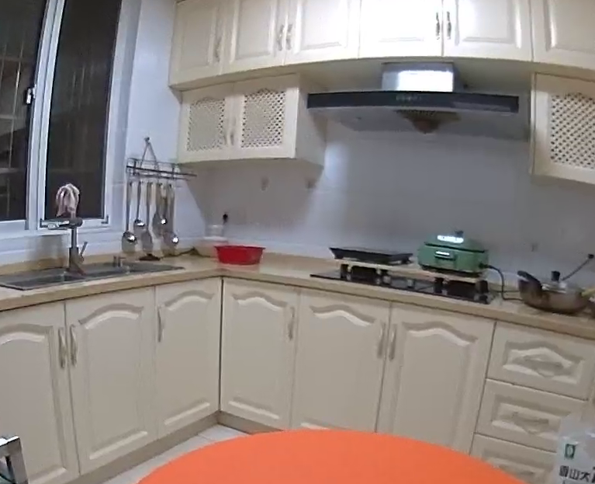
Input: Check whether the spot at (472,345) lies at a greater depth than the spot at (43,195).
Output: No.
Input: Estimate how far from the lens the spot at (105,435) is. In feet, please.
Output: About 6.1 feet.
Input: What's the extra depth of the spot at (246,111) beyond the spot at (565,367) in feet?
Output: About 3.7 feet.
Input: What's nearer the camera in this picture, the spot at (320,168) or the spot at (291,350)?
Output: The spot at (291,350).
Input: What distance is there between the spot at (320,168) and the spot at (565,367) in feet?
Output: About 5.6 feet.
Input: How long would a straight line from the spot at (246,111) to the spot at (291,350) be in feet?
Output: About 4.5 feet.
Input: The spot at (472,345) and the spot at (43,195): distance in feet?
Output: About 7.0 feet.
